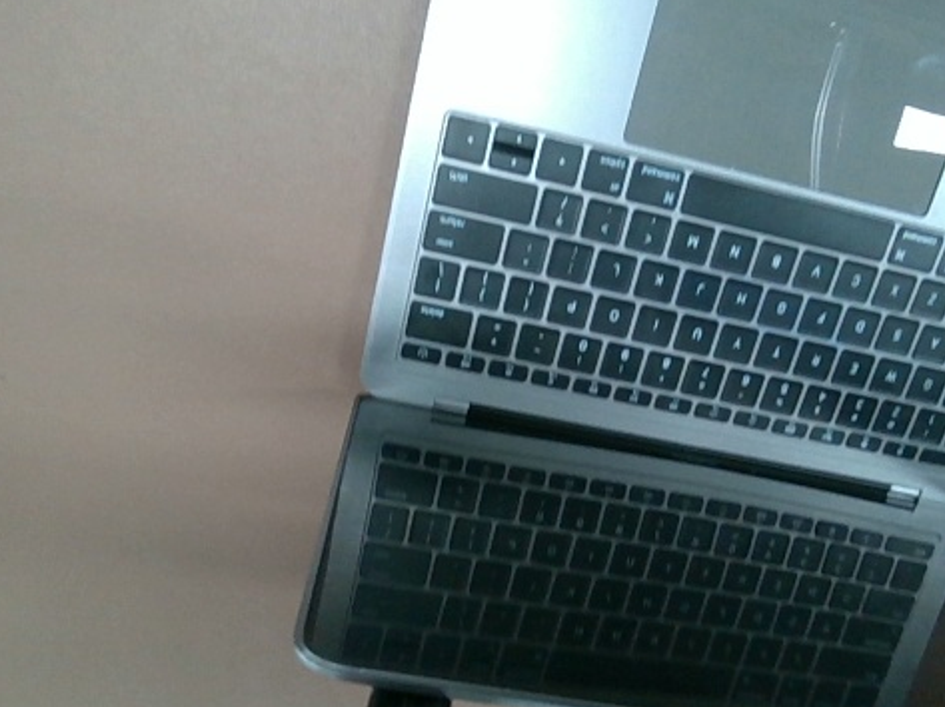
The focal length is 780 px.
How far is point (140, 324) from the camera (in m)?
0.320
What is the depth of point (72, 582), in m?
0.353
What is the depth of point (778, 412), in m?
0.345
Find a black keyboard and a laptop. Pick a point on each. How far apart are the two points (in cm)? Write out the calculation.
Black keyboard: pixel (582, 270), depth ≈ 31.9 cm
Laptop: pixel (742, 234), depth ≈ 31.9 cm
Difference in the image plane ≈ 6.8 cm
Depth difference = 31.9 - 31.9 = 0.0 cm
Total distance = √(difference in the image plane² + depth difference²) = √(6.8² + 0.0²) = 6.8 cm
